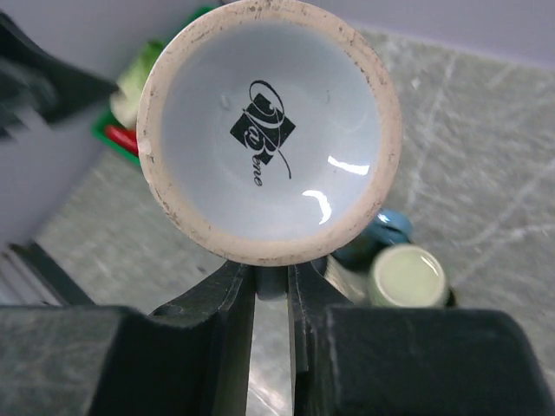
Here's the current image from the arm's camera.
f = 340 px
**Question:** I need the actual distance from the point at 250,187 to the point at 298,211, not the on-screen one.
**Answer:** Approximately 1.5 centimetres.

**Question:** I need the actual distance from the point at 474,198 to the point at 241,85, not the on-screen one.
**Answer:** Approximately 48.1 centimetres.

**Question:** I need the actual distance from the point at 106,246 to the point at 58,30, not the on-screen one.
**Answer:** Approximately 39.3 centimetres.

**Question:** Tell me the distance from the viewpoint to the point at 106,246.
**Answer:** Approximately 62.7 centimetres.

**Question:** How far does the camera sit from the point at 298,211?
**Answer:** Approximately 9.2 centimetres.

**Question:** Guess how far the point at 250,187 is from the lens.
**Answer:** Approximately 9.4 centimetres.

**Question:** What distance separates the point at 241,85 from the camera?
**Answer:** Approximately 8.9 centimetres.

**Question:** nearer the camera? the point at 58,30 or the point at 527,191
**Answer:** The point at 527,191.

